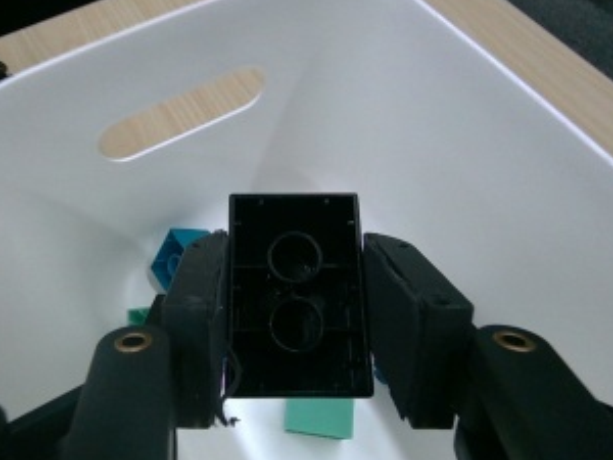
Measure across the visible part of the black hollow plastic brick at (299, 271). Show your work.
Physical size ≈ 5.0 cm
Opposite edges: (299, 195), (299, 397)
Size in pixels = 397 − 195 = 202 px
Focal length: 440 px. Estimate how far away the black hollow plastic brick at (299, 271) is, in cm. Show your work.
Distance from the camera = focal length × physical size / size in pixels = 440 × 5.0 / 202 = 10.9 cm
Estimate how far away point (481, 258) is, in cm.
20.1
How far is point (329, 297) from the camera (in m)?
0.10
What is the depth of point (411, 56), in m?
0.18
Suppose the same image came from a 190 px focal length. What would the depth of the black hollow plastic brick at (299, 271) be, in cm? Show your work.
Distance from the camera = focal length × physical size / size in pixels = 190 × 5.0 / 202 = 4.7 cm
